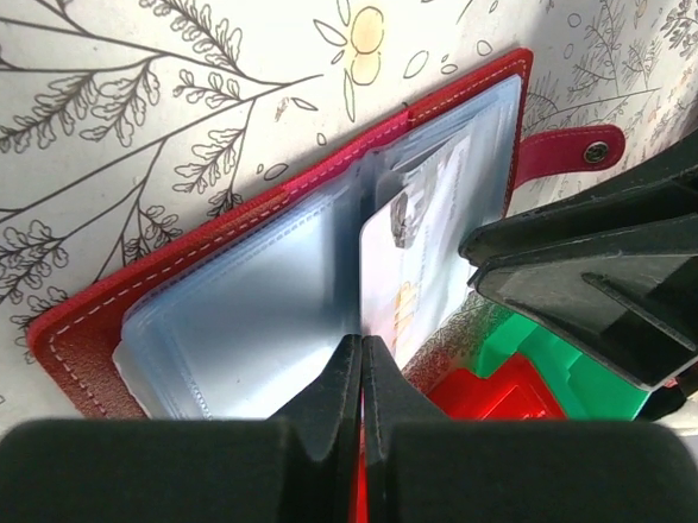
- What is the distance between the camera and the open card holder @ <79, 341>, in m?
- 0.097 m
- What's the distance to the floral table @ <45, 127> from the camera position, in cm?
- 8.1 cm
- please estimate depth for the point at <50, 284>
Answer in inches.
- 3.7 in
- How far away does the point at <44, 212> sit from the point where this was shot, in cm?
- 8.7 cm
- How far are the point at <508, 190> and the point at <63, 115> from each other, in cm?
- 15.6 cm
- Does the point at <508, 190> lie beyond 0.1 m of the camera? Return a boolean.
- True
